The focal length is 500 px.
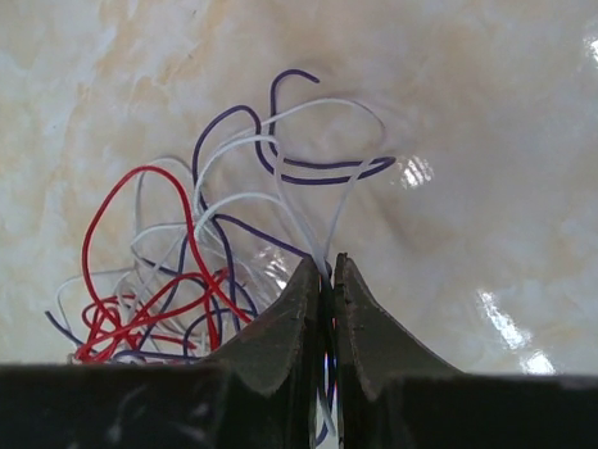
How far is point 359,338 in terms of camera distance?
89mm

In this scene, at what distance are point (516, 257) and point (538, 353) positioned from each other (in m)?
0.038

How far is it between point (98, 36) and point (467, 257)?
0.190 meters

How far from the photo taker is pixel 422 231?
0.622ft

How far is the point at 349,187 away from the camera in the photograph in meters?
0.197

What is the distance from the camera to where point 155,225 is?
0.243 m

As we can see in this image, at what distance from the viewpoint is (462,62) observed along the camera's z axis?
0.558ft

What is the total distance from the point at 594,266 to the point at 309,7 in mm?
141

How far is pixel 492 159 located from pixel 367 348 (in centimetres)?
11.5

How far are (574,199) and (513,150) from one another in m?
0.026

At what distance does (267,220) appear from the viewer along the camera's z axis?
0.712ft

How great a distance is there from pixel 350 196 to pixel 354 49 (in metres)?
0.057

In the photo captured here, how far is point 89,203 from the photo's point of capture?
0.843ft

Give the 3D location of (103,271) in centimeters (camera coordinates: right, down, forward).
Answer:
(-9.8, 2.3, 26.3)

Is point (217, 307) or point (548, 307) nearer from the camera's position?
point (548, 307)

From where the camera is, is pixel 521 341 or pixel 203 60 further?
pixel 203 60

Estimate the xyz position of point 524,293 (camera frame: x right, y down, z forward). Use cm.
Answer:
(8.3, 2.5, 17.9)

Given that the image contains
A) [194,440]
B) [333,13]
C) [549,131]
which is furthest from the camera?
[333,13]

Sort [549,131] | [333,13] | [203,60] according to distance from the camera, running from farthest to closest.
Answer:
[203,60], [333,13], [549,131]

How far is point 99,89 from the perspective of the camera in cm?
23.9

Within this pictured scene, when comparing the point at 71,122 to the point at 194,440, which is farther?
the point at 71,122

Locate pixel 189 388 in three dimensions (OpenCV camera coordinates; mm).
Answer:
(-7, 11, 34)

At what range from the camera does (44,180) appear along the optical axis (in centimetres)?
26.6
